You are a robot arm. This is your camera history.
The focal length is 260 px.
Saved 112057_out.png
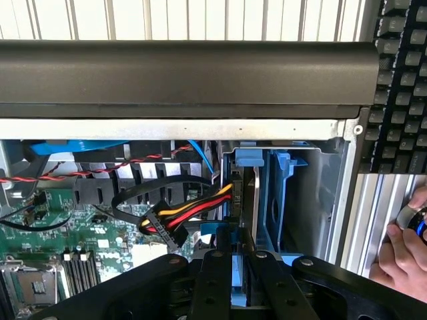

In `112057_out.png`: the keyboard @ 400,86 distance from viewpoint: 26 cm
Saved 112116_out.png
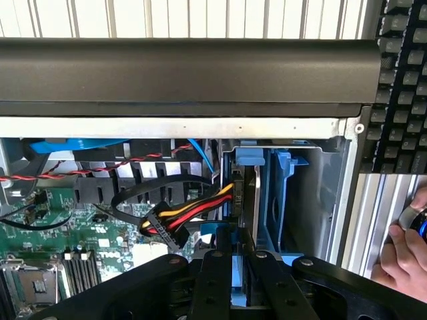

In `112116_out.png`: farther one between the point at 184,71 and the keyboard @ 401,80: the keyboard @ 401,80
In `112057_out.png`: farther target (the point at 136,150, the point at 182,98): the point at 136,150
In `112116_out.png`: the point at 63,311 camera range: 7 cm
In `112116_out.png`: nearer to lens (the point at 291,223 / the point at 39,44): the point at 39,44
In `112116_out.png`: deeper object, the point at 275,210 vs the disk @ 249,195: the point at 275,210
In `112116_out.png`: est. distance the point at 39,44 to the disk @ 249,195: 14 cm
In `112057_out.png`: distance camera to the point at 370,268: 37 cm
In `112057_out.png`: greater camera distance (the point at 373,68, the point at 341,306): the point at 373,68
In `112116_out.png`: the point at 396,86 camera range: 26 cm
